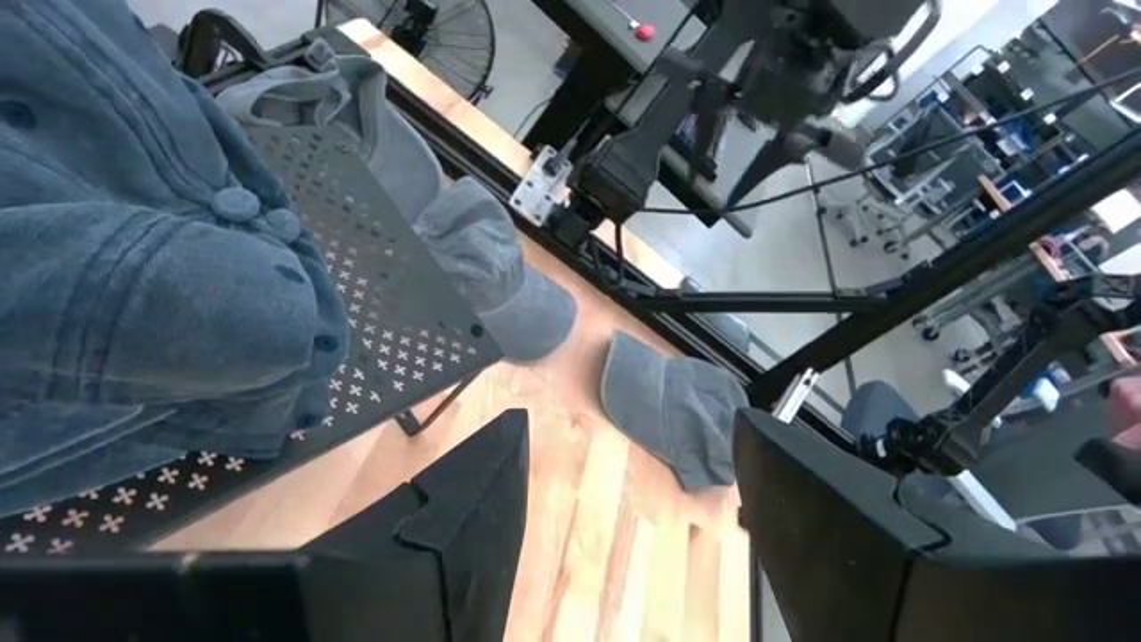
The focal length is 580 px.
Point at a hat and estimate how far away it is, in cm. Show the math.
Location: (525, 309)
Endpoints: (439, 196), (555, 347)
Size in the image = sqrt((555 - 439)**2 + (347 - 196)**2) = 190 px
Actual size ~ 20.3 cm
Distance from the camera = focal length * actual size / size in the image = 580 * 20.3 / 190 = 62.0 cm
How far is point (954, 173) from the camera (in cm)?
485.4
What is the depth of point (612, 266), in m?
0.80
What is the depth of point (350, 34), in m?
0.74
